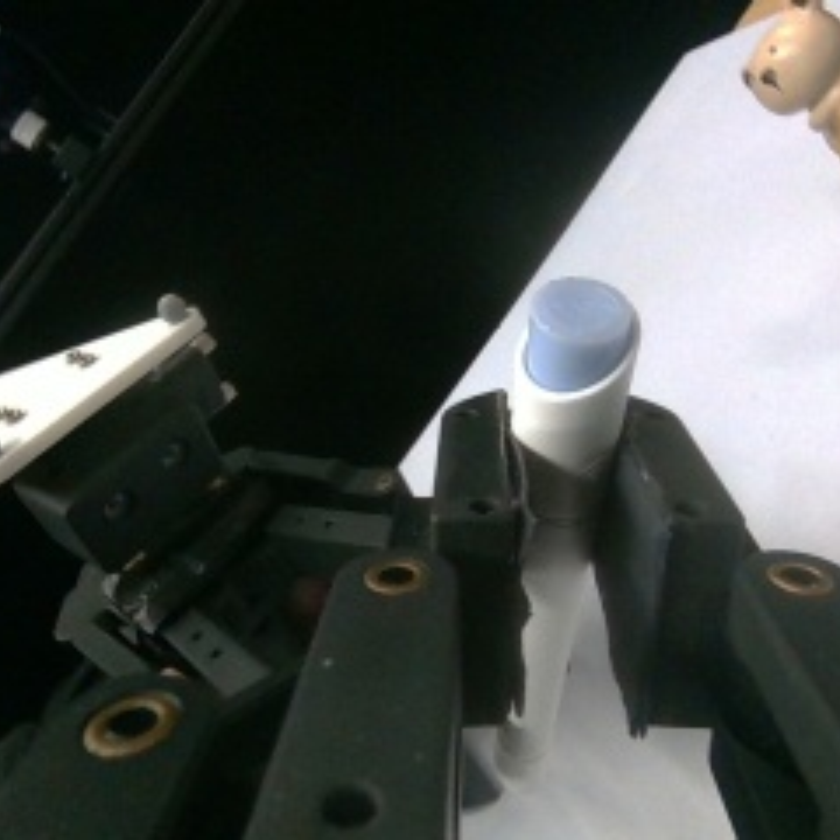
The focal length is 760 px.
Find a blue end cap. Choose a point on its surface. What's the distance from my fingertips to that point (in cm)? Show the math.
Where the fingertips would meet: at (538, 463), depth ≈ 11.2 cm
Blue end cap: at (579, 334), depth ≈ 8.1 cm
Ahead = object depth - fingertip depth = 8.1 - 11.2 = -3.1 cm
Right of the fingertips ≈ 0.2 cm
Down from the fingertips ≈ -1.6 cm
Total distance = √(ahead² + right² + down²) = √((-3.1)² + 0.2² + (-1.6)²) = 3.5 cm
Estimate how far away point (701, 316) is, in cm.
34.8
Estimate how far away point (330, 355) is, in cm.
99.2
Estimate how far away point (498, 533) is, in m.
0.076
